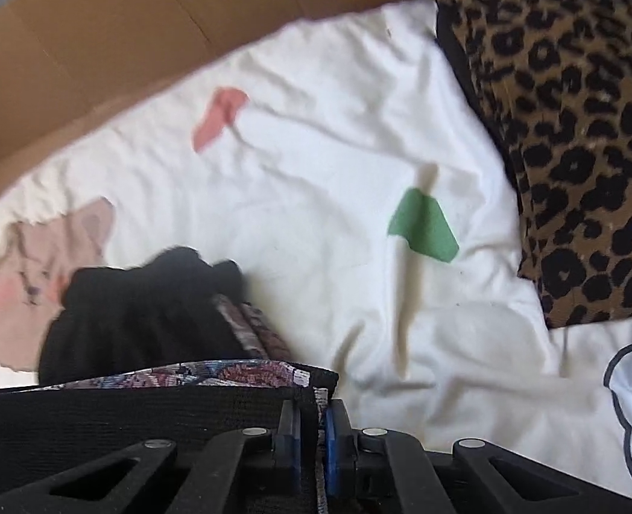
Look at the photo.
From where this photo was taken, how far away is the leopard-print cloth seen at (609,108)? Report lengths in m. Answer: Roughly 0.215 m
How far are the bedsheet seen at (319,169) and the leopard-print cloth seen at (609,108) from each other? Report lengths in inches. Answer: Roughly 8.2 in
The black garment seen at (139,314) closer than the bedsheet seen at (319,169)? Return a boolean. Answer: True
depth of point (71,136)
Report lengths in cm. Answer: Roughly 55.9 cm
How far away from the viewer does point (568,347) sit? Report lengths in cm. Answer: Roughly 21.3 cm
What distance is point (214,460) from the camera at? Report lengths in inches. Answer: Roughly 3.0 in
